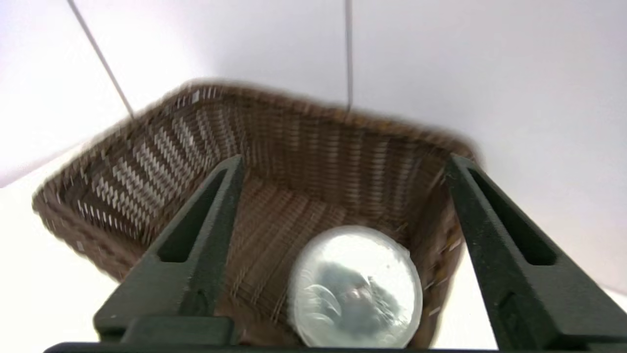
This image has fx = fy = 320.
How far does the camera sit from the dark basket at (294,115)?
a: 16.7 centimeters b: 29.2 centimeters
b
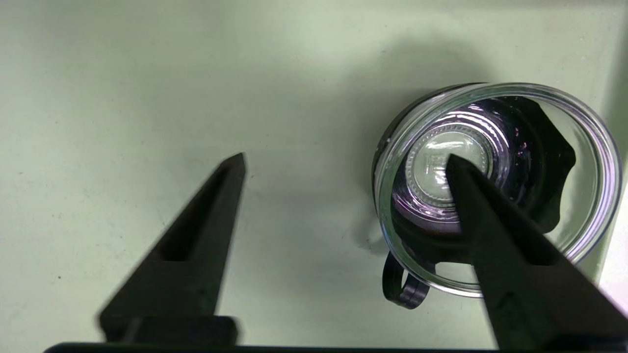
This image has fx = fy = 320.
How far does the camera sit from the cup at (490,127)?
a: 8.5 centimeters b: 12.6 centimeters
b
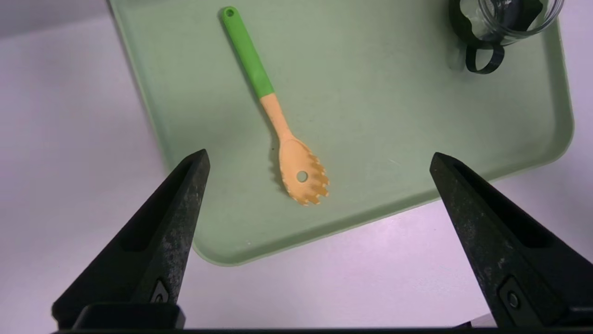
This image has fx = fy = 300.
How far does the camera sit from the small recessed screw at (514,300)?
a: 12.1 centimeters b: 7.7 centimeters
b
